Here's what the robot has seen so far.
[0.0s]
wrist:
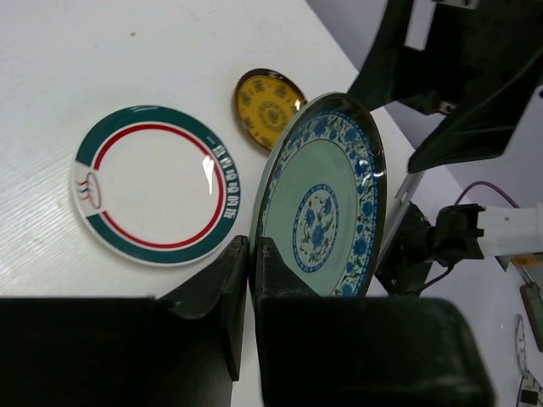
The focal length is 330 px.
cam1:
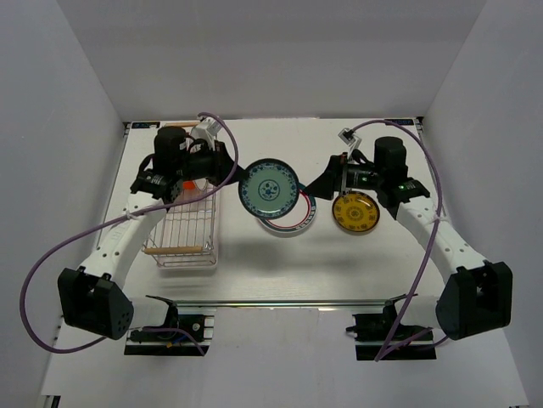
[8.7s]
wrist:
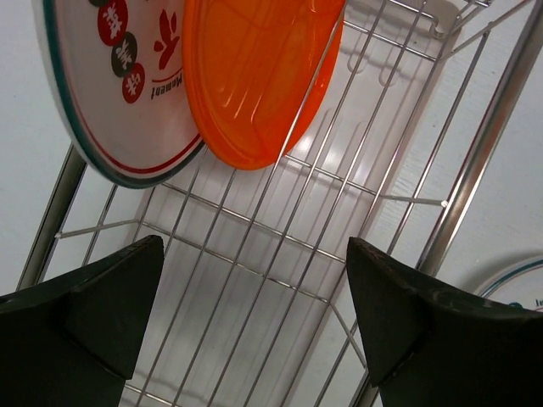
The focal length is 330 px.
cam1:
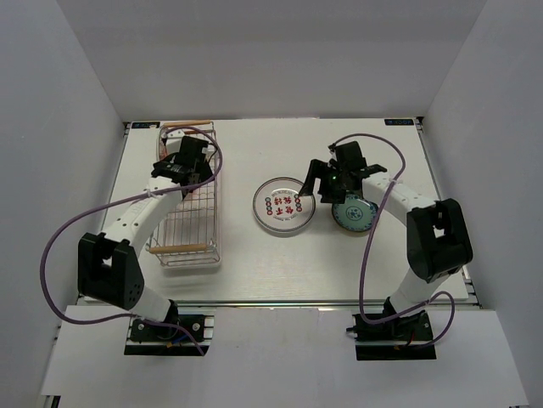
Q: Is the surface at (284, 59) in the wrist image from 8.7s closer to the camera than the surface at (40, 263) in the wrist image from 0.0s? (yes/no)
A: yes
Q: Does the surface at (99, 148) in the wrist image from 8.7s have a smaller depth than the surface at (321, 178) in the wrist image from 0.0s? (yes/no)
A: yes
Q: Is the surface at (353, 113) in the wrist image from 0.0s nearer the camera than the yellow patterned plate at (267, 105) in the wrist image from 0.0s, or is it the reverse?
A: the surface at (353, 113) in the wrist image from 0.0s
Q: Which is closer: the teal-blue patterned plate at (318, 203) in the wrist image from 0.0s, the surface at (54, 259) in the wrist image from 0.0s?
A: the teal-blue patterned plate at (318, 203) in the wrist image from 0.0s
